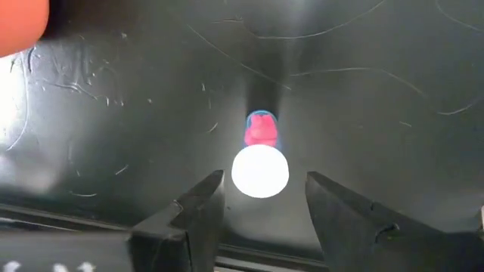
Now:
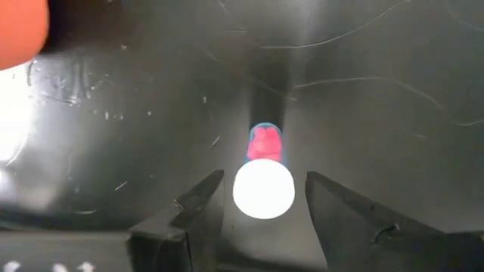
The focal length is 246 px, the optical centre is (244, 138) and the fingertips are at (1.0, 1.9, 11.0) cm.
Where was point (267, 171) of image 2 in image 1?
[264, 157]
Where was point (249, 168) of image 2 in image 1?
[247, 153]
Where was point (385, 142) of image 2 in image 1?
[374, 130]
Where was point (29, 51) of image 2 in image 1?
[30, 38]
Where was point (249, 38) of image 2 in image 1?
[245, 28]
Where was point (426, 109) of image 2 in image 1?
[412, 99]
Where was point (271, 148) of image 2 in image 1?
[267, 134]
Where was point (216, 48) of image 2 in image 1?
[214, 37]
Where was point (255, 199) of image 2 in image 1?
[253, 181]
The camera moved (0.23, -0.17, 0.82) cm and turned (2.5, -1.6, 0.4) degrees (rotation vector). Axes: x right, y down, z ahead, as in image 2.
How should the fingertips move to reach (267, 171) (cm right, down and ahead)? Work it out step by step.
In image 1: (264, 157)
Lens distortion: small
Without the rotation = (264, 157) rotated by (-2.5, 1.6, -0.4) degrees = (271, 168)
Shift in x = 271 - 267 = 4 px, too small to triangulate
Depth by eye ≈ 11.3 cm
Right of the camera = (x - centre x) * depth / focal length = (267 - 244) * 11.3 / 246 = 1.1 cm
Down from the camera = (y - centre y) * depth / focal length = (171 - 138) * 11.3 / 246 = 1.5 cm
From the fingertips = (right, down, depth) - fingertips = (1.1, 1.5, 11.3) - (1.0, 1.9, 11.0) = (0.1, -0.4, 0.3) cm
Would closing now pinch that exact spot? yes
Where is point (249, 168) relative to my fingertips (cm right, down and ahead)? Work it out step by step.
In image 1: (247, 153)
Lens distortion: small
Without the rotation = (247, 153) rotated by (-2.5, 1.6, -0.4) degrees = (254, 164)
Shift in x = 254 - 249 = 5 px, too small to triangulate
Depth by eye ≈ 11.5 cm
Right of the camera = (x - centre x) * depth / focal length = (249 - 244) * 11.5 / 246 = 0.2 cm
Down from the camera = (y - centre y) * depth / focal length = (168 - 138) * 11.5 / 246 = 1.4 cm
From the fingertips = (right, down, depth) - fingertips = (0.2, 1.4, 11.5) - (1.0, 1.9, 11.0) = (-0.8, -0.5, 0.5) cm
Would closing now pinch that exact spot? maybe
